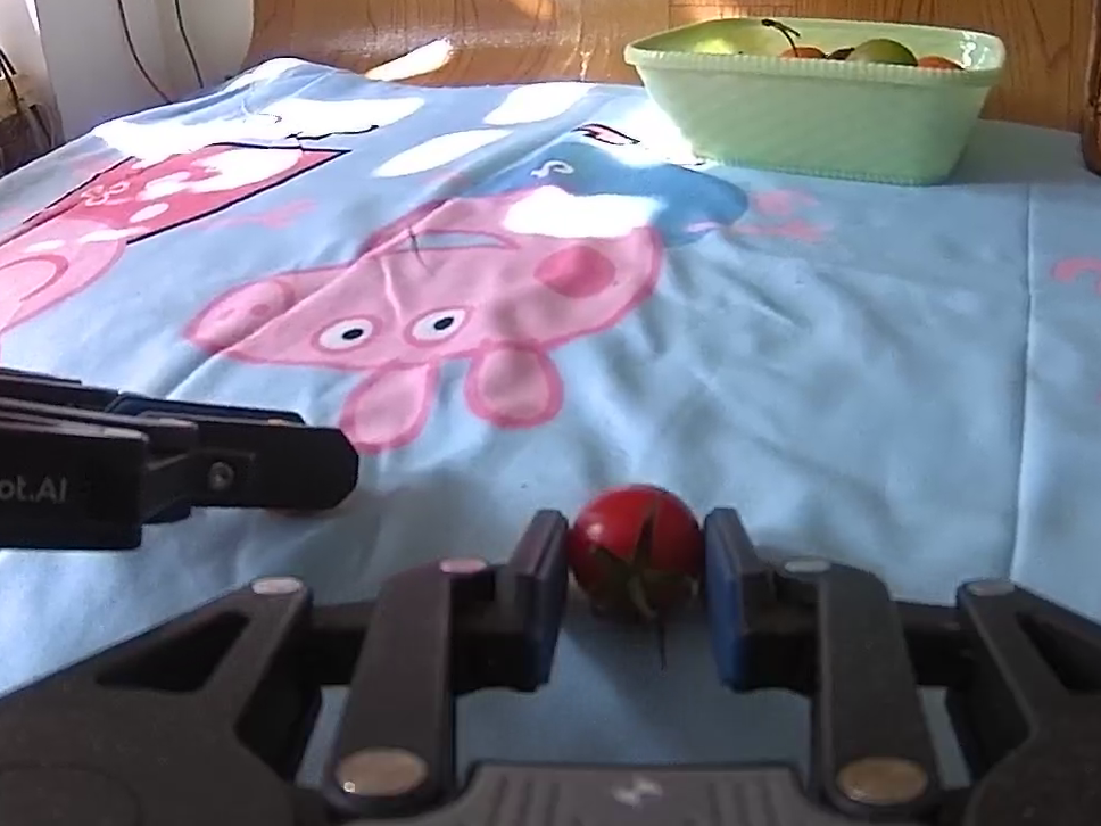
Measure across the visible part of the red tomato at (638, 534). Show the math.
Physical size ≈ 2.3 cm
Edge pixels: (623, 619), (647, 486)
Size in the image = √((647 − 623)² + (619 − 486)²) = 135 px
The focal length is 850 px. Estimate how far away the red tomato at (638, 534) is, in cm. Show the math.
Distance from the camera = focal length × physical size / size in the image = 850 × 2.3 / 135 = 14.5 cm
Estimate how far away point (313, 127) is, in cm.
51.7
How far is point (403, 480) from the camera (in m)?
0.20
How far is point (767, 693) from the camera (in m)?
0.14
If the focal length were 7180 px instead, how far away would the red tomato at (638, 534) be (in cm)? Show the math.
Distance from the camera = focal length × physical size / size in the image = 7180 × 2.3 / 135 = 122.3 cm
